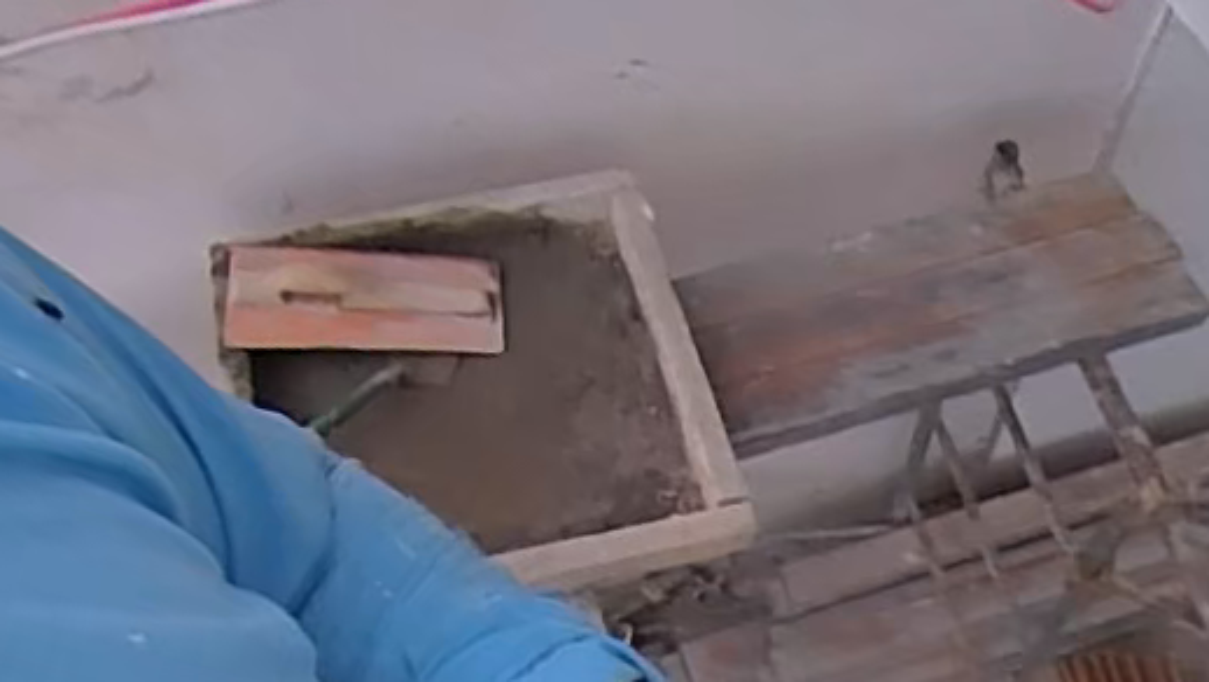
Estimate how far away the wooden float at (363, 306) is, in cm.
174.5
